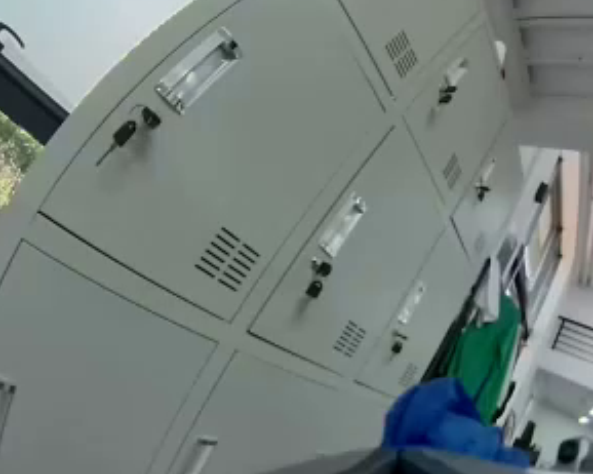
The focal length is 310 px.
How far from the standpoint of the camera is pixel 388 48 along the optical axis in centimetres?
47.2

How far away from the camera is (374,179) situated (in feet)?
1.676

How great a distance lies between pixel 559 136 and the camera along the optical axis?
143.9 cm

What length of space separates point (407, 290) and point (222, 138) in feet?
1.546

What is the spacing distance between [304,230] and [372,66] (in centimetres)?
27.8

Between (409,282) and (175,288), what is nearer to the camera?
(175,288)

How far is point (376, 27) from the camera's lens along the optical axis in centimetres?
44.9

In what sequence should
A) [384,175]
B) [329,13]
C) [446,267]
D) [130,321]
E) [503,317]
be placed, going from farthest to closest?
1. [503,317]
2. [446,267]
3. [384,175]
4. [329,13]
5. [130,321]

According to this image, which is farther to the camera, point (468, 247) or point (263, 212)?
point (468, 247)

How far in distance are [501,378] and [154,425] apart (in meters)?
1.691

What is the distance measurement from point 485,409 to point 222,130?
1742 mm

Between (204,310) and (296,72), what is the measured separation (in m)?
0.315

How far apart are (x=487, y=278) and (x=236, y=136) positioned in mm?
1019

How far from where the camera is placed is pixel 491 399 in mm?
1284

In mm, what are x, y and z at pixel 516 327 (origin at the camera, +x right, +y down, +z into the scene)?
(1248, 495, 1429)

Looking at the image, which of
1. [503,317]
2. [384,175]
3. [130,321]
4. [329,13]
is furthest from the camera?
[503,317]

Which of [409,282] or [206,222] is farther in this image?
[409,282]

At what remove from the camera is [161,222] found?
0.337m

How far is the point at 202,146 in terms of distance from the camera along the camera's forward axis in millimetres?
348

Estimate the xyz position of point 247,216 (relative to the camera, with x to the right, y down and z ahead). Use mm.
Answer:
(-60, -25, 394)

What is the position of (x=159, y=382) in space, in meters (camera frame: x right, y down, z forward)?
(-0.173, 0.166, 0.351)

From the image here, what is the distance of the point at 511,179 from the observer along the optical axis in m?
0.904

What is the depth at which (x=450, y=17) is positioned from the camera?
54.6 centimetres
